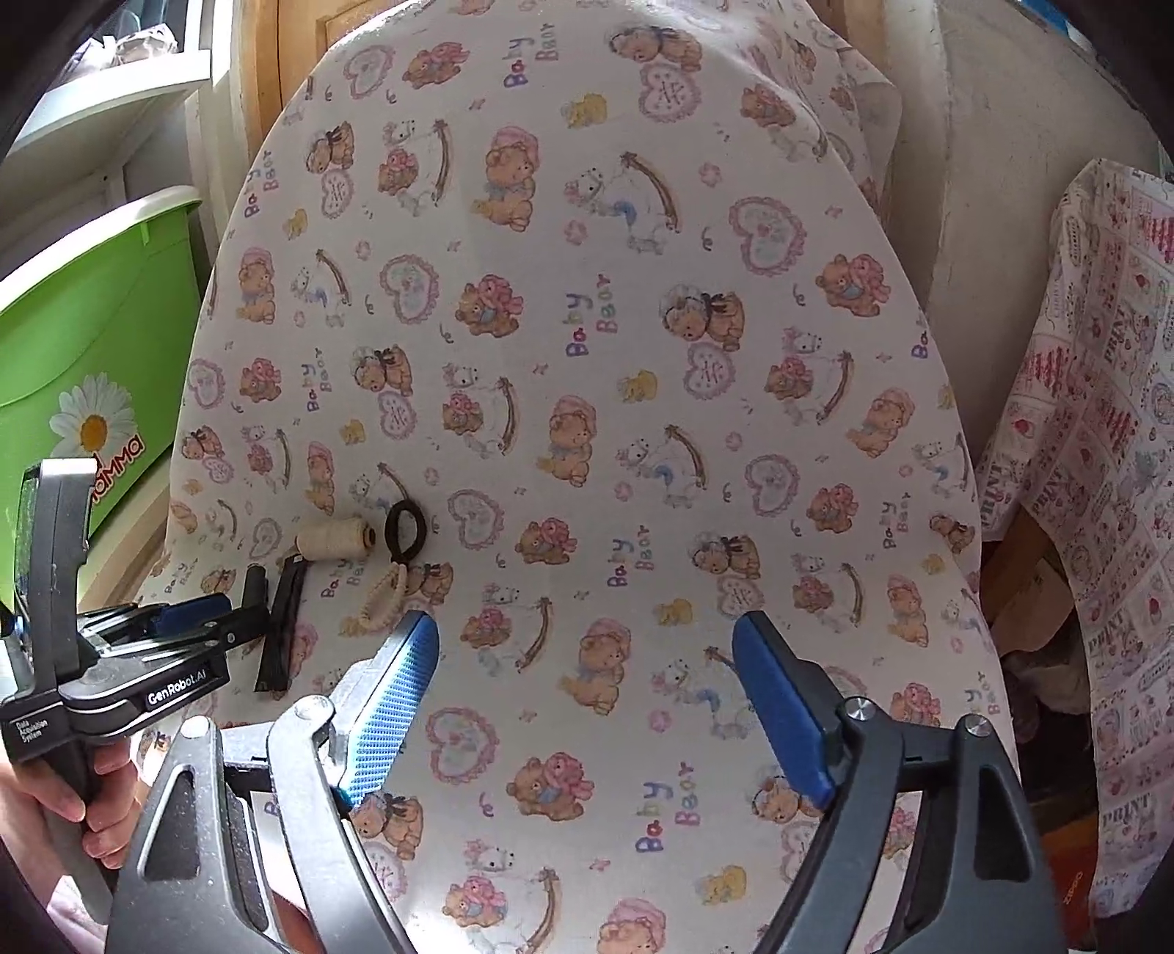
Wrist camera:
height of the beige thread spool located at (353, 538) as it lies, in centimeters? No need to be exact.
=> around 2 centimeters
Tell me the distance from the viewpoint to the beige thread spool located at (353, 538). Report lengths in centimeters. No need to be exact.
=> around 24 centimeters
